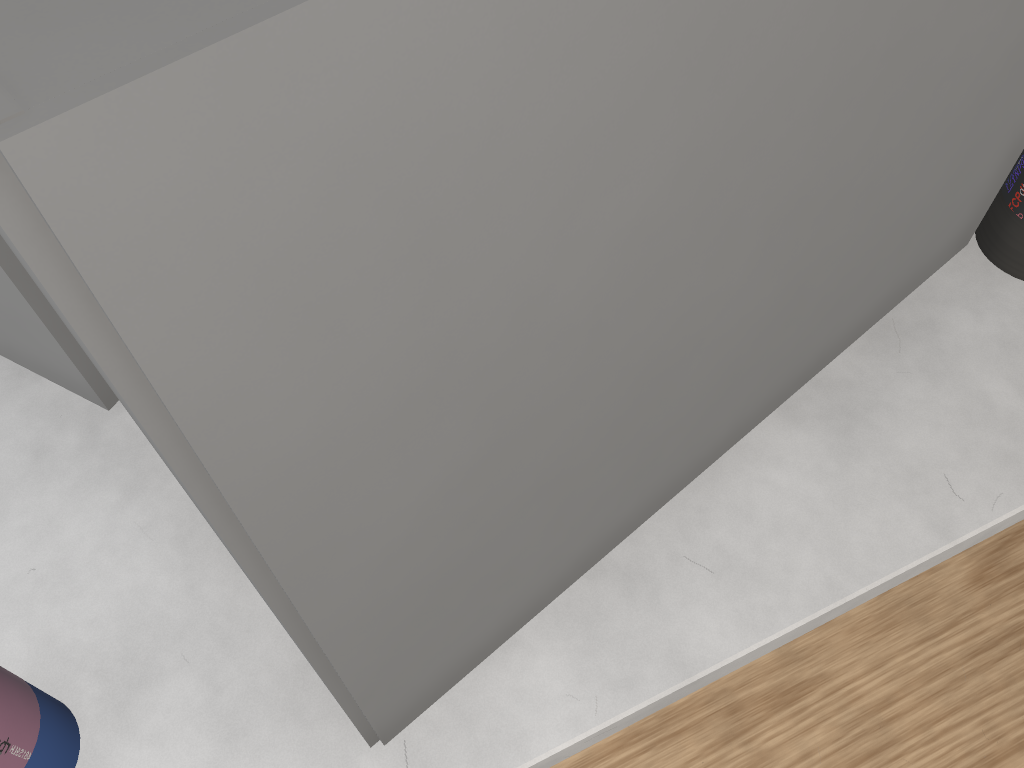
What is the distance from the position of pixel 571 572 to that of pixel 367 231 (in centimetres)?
29.2

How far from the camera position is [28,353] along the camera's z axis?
498mm

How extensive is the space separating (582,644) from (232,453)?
0.282 meters

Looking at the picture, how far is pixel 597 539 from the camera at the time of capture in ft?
1.385

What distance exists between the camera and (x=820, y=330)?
456 millimetres

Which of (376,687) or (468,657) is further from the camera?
(468,657)

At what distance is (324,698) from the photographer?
1.357ft

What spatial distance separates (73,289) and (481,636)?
29.3 cm

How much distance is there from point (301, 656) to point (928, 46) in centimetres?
37.8

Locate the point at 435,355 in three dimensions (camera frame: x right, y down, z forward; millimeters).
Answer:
(-19, -7, 216)

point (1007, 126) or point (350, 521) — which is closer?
point (350, 521)

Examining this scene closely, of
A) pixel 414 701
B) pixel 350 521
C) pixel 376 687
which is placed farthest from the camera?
pixel 414 701

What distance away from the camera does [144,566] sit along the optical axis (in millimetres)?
454

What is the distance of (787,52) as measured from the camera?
240mm

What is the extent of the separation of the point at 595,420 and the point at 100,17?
223 millimetres

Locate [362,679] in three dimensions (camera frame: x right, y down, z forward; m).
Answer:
(-0.057, 0.112, 0.327)

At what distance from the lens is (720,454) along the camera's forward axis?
481 mm

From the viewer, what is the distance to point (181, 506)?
47.4 cm

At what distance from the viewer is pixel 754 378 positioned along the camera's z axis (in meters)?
0.429

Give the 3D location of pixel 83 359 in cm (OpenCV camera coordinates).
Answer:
(-23.6, -1.3, 47.4)

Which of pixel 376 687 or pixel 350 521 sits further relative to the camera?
pixel 376 687

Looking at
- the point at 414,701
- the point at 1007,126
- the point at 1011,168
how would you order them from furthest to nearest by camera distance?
the point at 1011,168 > the point at 1007,126 > the point at 414,701

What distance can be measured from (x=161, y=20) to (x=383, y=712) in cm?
31.0
